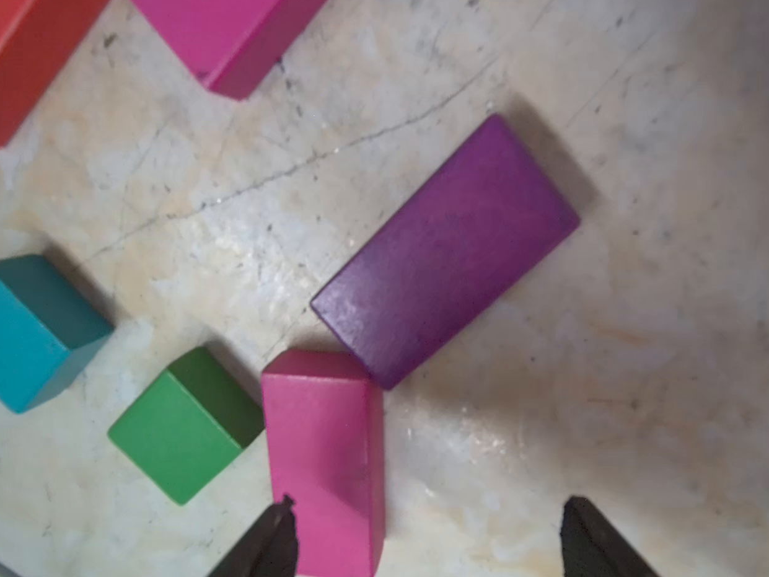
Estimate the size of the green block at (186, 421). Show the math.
Actual size ≈ 2.9 cm
Edges: (150, 384), (227, 465)
Size in pixels = √((227 - 150)² + (465 - 384)²) = 112 px
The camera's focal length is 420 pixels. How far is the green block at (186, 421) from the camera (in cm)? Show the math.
Depth = focal length × actual size / size in pixels = 420 × 2.9 / 112 = 10.9 cm
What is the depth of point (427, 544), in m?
0.13
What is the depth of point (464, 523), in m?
0.13
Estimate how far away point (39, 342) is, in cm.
11.2
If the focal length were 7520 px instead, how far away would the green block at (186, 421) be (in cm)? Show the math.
Depth = focal length × actual size / size in pixels = 7520 × 2.9 / 112 = 194.7 cm
